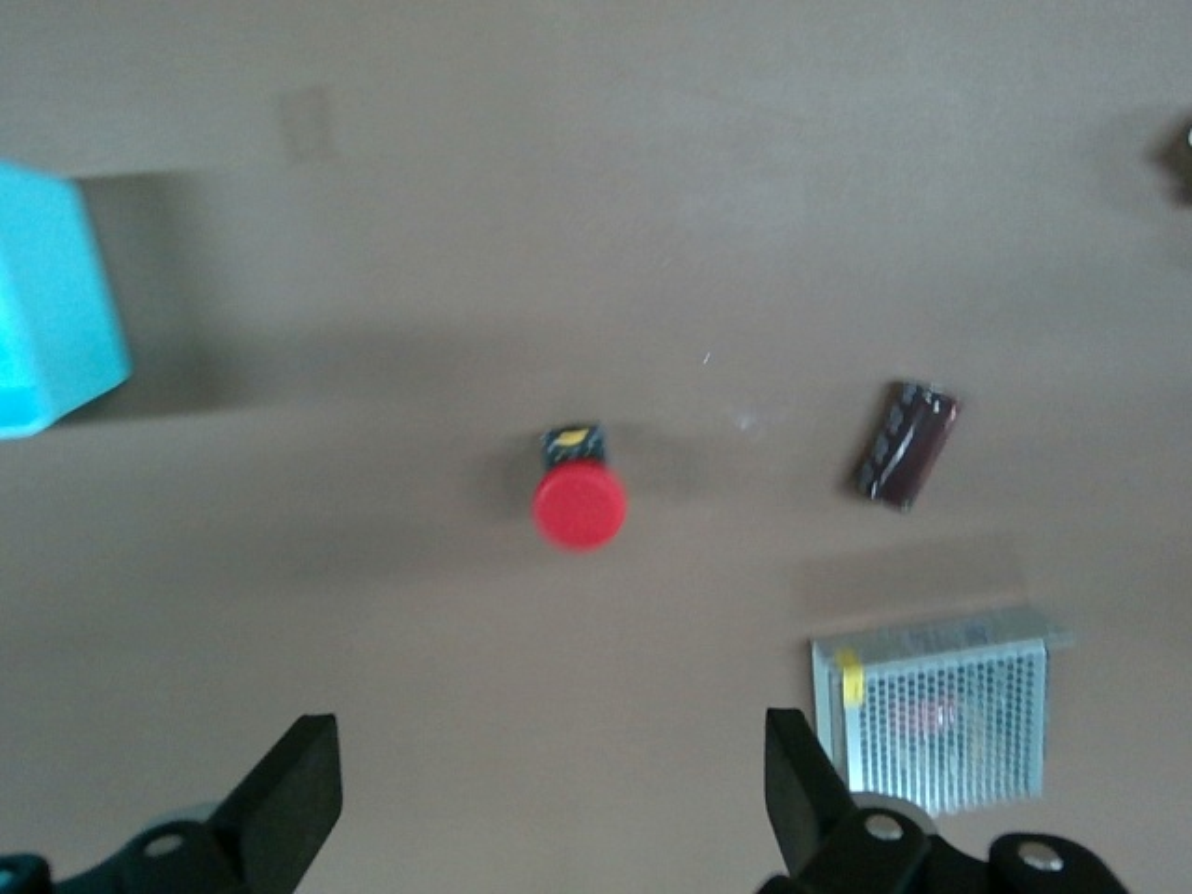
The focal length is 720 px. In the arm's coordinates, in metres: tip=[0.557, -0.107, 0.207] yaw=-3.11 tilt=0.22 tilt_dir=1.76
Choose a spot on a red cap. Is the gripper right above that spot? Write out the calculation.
Red cap: at (580, 507)
Where the gripper would land: (563, 505)
Gap right in the picture ≈ 0.006 m
Gap up in the picture ≈ -0.001 m
Picture right, in the arm's axes = (cos(yaw), sin(yaw)) = (cos(-3.11), sin(-3.11)) = (-1.000, -0.032)
Picture up, in the arm's axes = (-sin(yaw), cos(yaw)) = (0.032, -1.000)
Move = gap right · picture right + gap up · picture up = 0.006 · (-1.000, -0.032) + (-0.001) · (0.032, -1.000) = (-0.006, 0.001) m
Target = tip + move = (0.557, -0.107) + (-0.006, 0.001) = (0.551, -0.106) m
Length of the move = √((-0.006)² + 0.001²) = 0.006 m
Lined up (within 0.02 m)? 0.006 < 0.02, so yes
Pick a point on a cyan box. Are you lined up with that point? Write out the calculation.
Cyan box: at (54, 306)
Where the gripper would land: (563, 505)
Gap right in the picture ≈ -0.207 m
Gap up in the picture ≈ 0.084 m
Picture right, in the arm's axes = (cos(yaw), sin(yaw)) = (cos(-3.11), sin(-3.11)) = (-1.000, -0.032)
Picture up, in the arm's axes = (-sin(yaw), cos(yaw)) = (0.032, -1.000)
Move = gap right · picture right + gap up · picture up = -0.207 · (-1.000, -0.032) + 0.084 · (0.032, -1.000) = (0.210, -0.077) m
Target = tip + move = (0.557, -0.107) + (0.210, -0.077) = (0.767, -0.184) m
Length of the move = √(0.210² + (-0.077)²) = 0.224 m
Lined up (within 0.02 m)? 0.224 ≥ 0.02, so no
